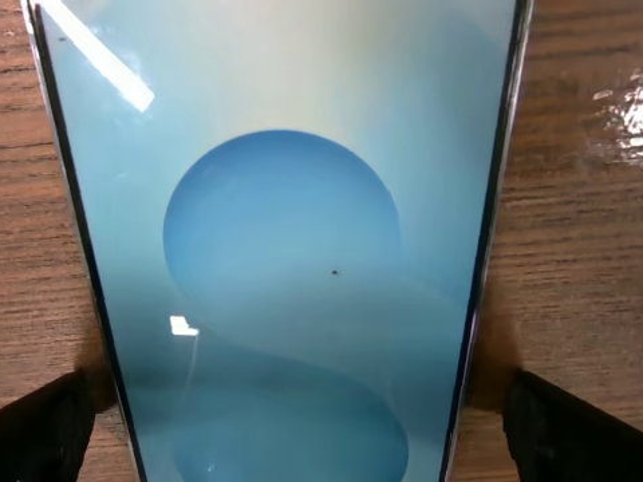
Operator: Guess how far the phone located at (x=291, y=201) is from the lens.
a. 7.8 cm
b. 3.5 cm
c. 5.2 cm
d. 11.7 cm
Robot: a
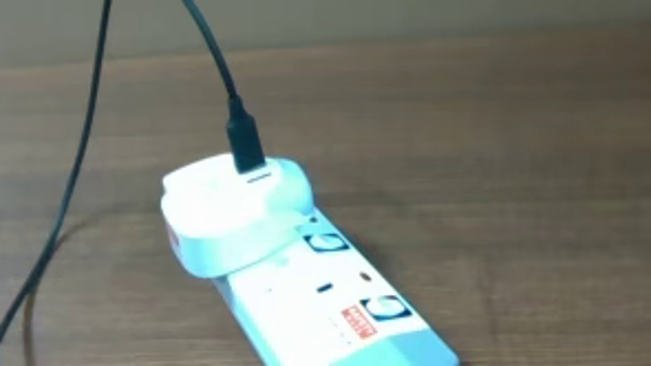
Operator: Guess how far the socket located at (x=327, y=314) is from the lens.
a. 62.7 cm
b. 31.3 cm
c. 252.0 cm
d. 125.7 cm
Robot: b
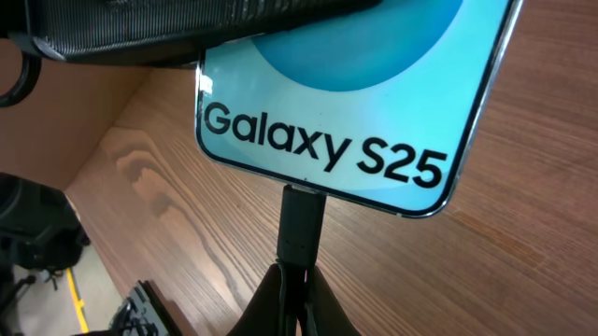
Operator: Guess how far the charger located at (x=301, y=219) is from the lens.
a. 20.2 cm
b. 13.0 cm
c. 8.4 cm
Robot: c
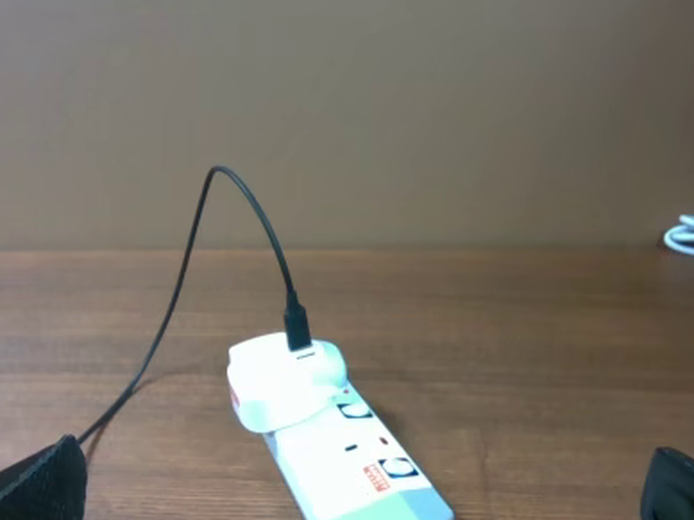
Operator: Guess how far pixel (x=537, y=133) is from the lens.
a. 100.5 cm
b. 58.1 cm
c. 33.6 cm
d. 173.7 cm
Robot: b
